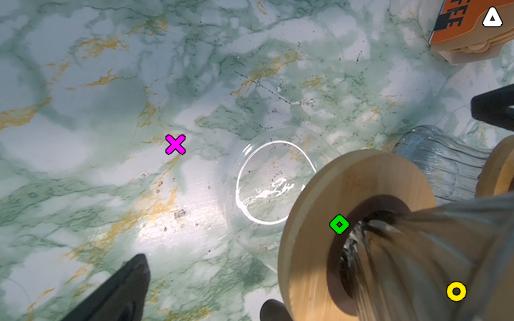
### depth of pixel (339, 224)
around 0.117 meters

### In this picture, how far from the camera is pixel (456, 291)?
around 0.067 meters

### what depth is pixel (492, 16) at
around 0.228 meters

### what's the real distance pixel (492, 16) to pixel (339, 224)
around 0.291 meters

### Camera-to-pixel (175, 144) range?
around 0.199 meters

